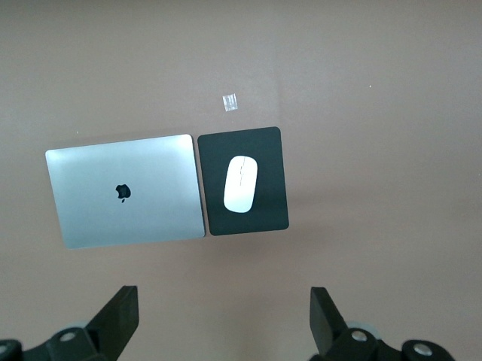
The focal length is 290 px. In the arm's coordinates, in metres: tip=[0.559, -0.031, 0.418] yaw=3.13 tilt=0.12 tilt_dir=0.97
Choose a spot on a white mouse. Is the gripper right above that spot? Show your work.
White mouse: at (239, 187)
Spot straight below the gripper: (251, 176)
Offset right in the picture ≈ -0.024 m
Offset up in the picture ≈ -0.022 m
Picture right, in the arm's axes = (cos(yaw), sin(yaw)) = (cos(3.13), sin(3.13)) = (-1.000, 0.012)
Picture up, in the arm's axes = (-sin(yaw), cos(yaw)) = (-0.012, -1.000)
Move = offset right × picture right + offset up × picture up = -0.024 × (-1.000, 0.012) + (-0.022) × (-0.012, -1.000) = (0.024, 0.022) m
Target = tip + move = (0.559, -0.031) + (0.024, 0.022) = (0.583, -0.009) m
Distance to move = √(0.024² + 0.022²) = 0.033 m
Lined up (within 0.02 m)? 0.033 ≥ 0.02, so no
